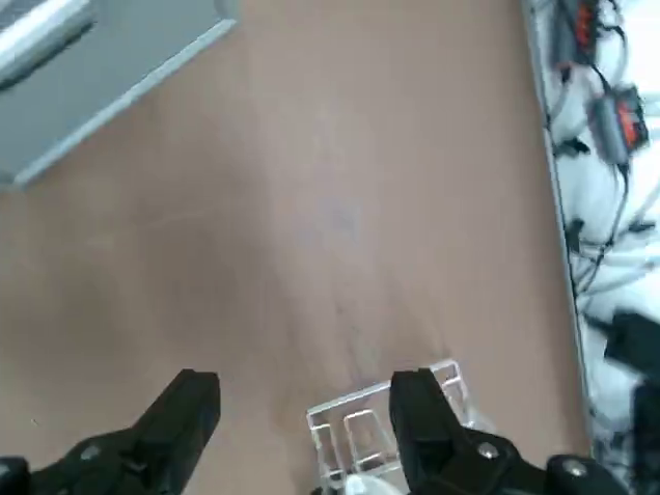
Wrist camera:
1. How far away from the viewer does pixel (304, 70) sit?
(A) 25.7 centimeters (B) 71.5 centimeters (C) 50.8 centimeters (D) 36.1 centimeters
C
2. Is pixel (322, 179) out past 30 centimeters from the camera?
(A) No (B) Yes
B
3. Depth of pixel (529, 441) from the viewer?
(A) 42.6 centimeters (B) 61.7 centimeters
B
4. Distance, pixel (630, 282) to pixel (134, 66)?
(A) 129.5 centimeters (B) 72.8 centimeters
B
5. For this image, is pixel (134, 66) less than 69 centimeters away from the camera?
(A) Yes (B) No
A
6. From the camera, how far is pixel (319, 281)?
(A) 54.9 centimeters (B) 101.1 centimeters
A
